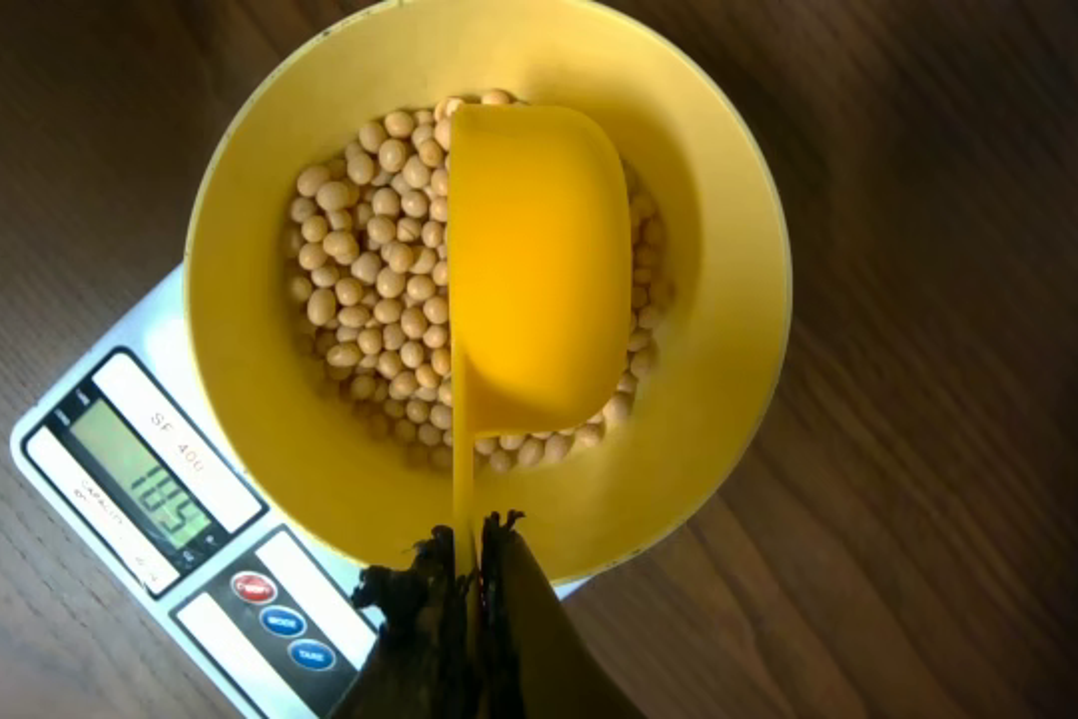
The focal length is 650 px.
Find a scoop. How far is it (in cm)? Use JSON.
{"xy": [541, 248], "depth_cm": 10.0}
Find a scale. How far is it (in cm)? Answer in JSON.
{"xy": [240, 582], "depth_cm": 20.7}
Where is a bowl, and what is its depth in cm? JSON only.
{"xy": [567, 52], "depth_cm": 13.2}
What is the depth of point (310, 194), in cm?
14.8
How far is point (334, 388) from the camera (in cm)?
16.4
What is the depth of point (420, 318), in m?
0.160
